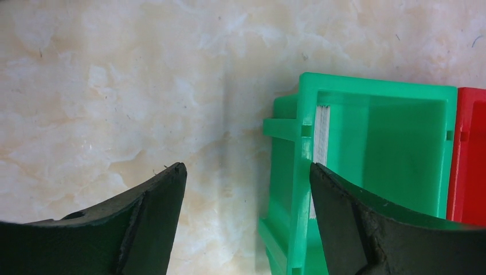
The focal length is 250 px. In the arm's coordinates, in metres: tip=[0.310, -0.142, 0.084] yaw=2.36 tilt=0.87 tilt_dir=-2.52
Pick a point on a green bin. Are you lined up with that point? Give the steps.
Green bin: pixel (395, 143)
Going straight down, the gripper lands at: (231, 158)
Gap right in the image ≈ 0.138 m
Gap up in the image ≈ 0.014 m
Image right, in the arm's axes = (cos(yaw), sin(yaw)) = (cos(2.36), sin(2.36)) = (-0.710, 0.704)
Image up, in the arm's axes = (-sin(yaw), cos(yaw)) = (-0.704, -0.710)
Move = gap right × image right + gap up × image up = 0.138 × (-0.710, 0.704) + 0.014 × (-0.704, -0.710) = (-0.108, 0.087) m
Target = tip + move = (0.310, -0.142) + (-0.108, 0.087) = (0.202, -0.055) m
Length of the move = √((-0.108)² + 0.087²) = 0.139 m
Lined up (within 0.02 m)? 0.139 ≥ 0.02, so no
